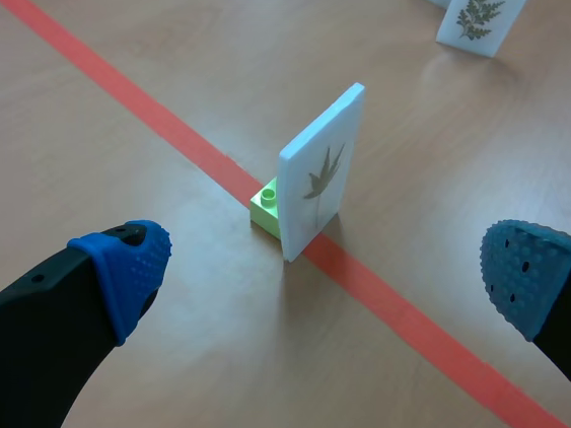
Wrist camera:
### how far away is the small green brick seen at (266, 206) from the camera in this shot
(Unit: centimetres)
22.1 centimetres

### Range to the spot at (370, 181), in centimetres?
26.3 centimetres

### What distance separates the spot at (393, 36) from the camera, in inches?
14.3 inches

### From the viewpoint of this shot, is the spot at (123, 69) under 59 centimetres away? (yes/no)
yes

